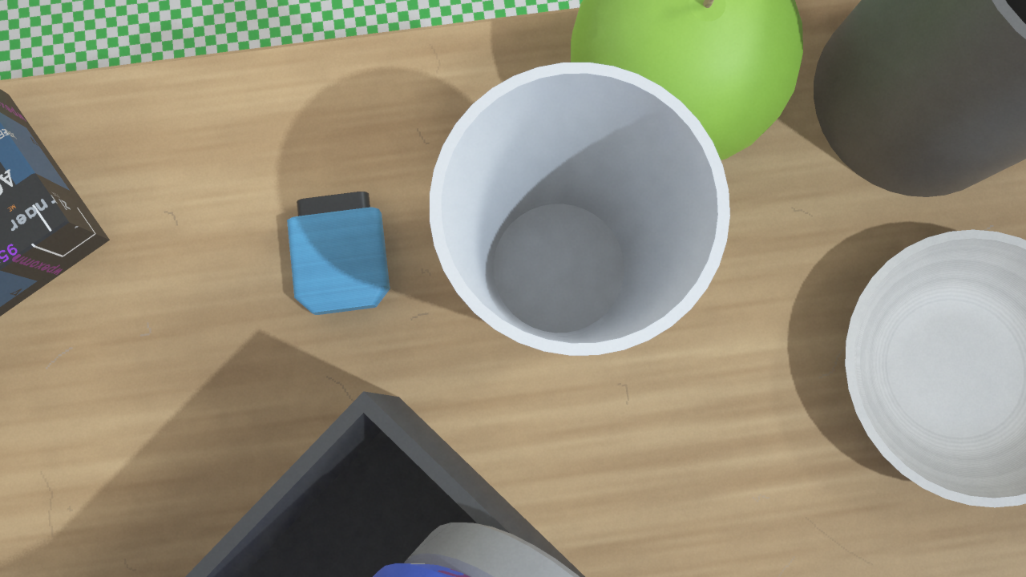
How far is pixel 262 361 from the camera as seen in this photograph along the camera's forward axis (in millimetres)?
307

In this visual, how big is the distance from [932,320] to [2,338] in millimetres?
332

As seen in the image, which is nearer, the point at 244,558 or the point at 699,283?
the point at 699,283

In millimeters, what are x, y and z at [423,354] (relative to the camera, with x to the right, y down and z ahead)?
(-32, 24, 308)

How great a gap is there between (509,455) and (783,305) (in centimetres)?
11.2

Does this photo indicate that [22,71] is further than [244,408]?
Yes

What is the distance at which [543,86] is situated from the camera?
0.740ft

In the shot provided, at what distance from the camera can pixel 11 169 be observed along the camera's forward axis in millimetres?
286

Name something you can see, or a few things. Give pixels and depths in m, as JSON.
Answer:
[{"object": "bowl", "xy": [947, 365], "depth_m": 0.304}]

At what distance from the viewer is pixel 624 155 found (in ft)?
0.85

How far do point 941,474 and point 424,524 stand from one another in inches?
6.89

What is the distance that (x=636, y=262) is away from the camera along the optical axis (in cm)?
29.3

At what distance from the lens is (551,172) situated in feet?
0.93

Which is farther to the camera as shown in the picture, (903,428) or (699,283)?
(903,428)

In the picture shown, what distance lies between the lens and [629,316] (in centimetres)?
25.6

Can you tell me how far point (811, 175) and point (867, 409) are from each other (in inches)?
3.45

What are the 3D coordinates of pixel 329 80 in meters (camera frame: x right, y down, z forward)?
(-0.069, -0.078, 0.323)

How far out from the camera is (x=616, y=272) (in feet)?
1.01
